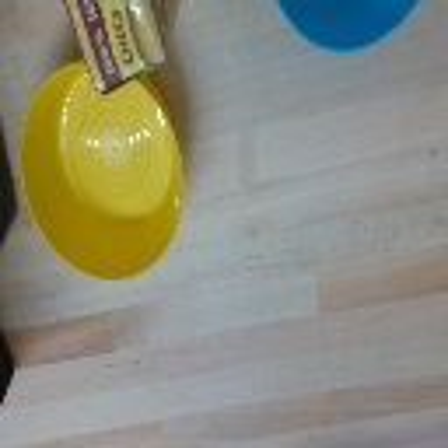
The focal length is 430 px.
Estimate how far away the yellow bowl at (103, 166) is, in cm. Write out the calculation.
Physical size: about 12.4 cm
Edges: (22, 171), (180, 171)
Apparent size = 180 - 22 = 158 px
Distance from the camera = focal length * physical size / apparent size = 430 * 12.4 / 158 = 33.7 cm
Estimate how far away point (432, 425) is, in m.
0.46
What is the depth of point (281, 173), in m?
0.36
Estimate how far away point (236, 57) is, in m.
0.33
